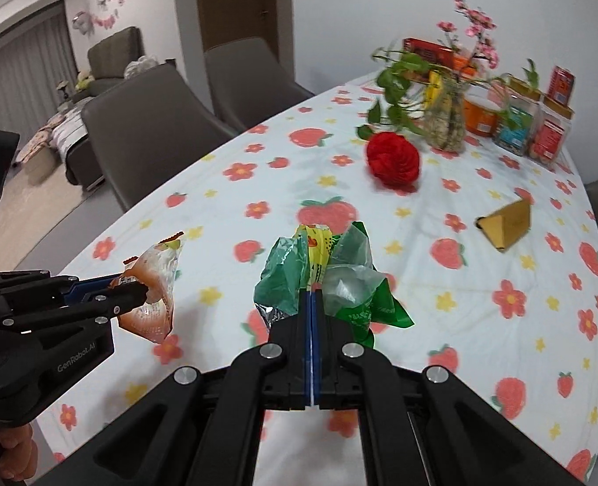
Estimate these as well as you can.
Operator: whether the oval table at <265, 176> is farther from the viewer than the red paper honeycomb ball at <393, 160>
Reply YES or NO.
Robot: YES.
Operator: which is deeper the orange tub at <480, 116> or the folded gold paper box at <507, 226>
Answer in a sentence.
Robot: I think the orange tub.
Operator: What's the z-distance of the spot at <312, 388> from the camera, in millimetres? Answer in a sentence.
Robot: The depth is 72 millimeters.
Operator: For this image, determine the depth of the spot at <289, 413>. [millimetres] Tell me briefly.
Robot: Close to 203 millimeters.
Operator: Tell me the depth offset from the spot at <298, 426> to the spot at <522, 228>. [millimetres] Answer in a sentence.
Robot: It's 106 millimeters deeper.
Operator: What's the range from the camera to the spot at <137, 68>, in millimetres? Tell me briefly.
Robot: Estimated at 1631 millimeters.
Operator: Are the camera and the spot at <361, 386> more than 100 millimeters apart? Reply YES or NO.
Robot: NO.
